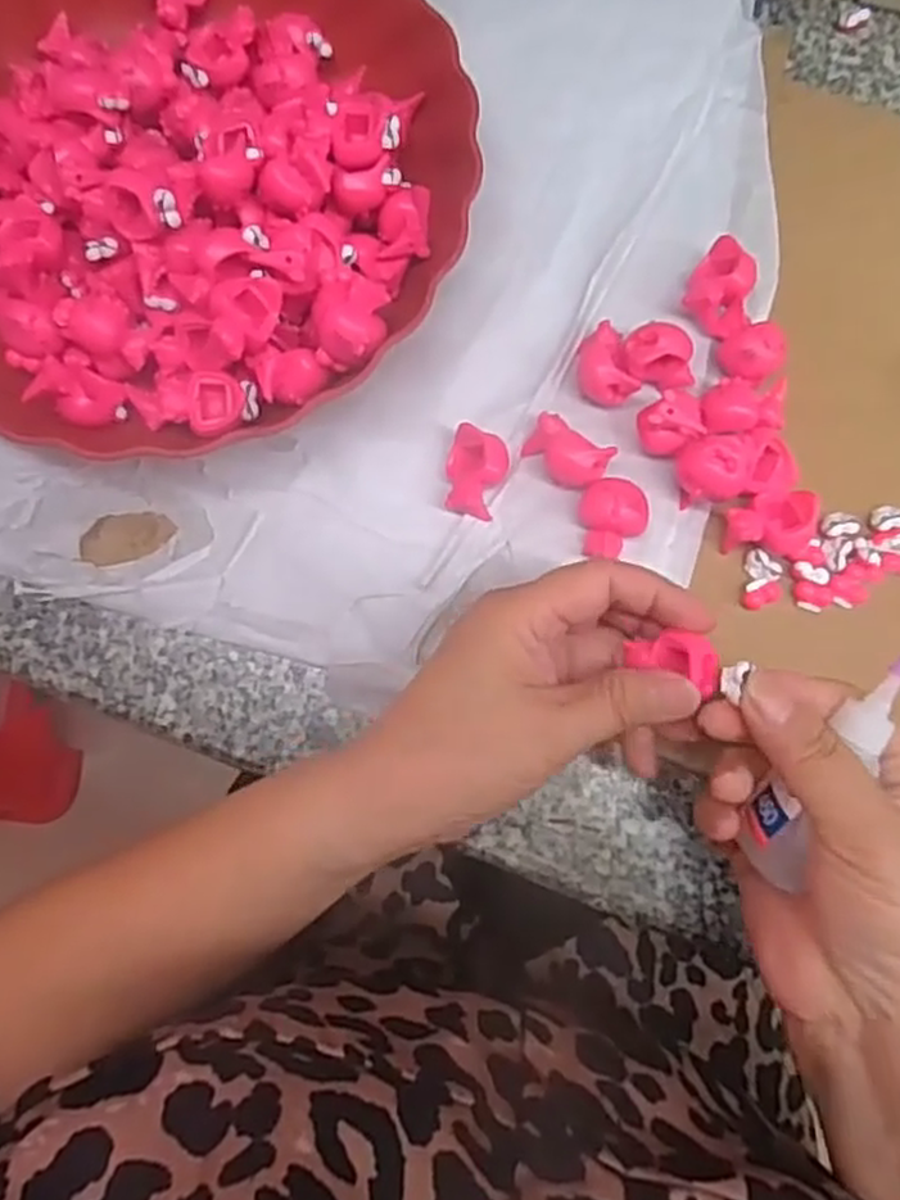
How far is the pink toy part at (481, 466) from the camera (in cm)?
34.3
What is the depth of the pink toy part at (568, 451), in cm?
34.3
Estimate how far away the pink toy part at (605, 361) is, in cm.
34.9
